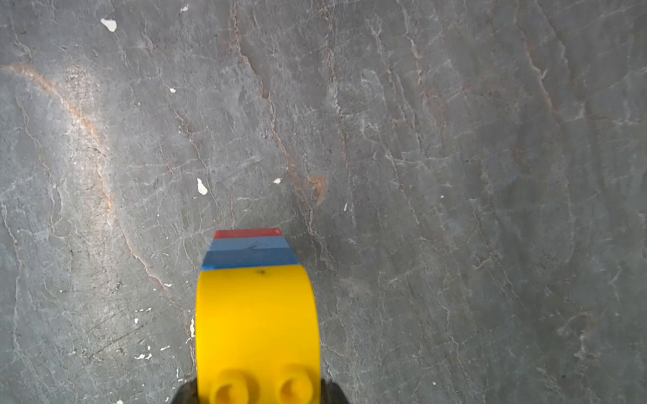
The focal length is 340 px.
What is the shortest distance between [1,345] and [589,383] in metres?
0.456

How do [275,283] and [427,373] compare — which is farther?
[427,373]

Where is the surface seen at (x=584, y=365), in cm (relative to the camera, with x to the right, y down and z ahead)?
(20.3, 12.2, 31.0)

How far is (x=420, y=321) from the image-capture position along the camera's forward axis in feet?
0.897

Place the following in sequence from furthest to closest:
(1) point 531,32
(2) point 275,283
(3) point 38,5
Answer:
(1) point 531,32 > (3) point 38,5 > (2) point 275,283

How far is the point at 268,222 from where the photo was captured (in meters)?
0.239

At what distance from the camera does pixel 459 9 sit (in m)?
0.256

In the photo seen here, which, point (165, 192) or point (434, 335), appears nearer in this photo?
point (165, 192)

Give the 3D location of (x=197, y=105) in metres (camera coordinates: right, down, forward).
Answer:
(-0.087, -0.062, 0.220)

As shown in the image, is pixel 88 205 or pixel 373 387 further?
pixel 373 387

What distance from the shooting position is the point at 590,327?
0.307 m

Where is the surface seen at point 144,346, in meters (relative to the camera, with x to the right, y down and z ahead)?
(-0.132, 0.100, 0.225)

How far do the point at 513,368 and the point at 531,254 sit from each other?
8.6cm

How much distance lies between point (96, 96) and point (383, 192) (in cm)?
21.0

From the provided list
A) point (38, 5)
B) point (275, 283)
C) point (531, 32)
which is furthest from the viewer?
point (531, 32)

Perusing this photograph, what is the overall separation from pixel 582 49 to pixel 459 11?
9.4 cm

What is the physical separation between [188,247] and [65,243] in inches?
3.38

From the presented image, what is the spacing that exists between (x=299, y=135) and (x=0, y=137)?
0.204m

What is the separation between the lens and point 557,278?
0.970ft

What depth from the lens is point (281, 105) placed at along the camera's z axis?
0.233 m

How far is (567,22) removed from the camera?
0.904 ft

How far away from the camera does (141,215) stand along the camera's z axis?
0.216 metres

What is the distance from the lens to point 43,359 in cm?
20.8
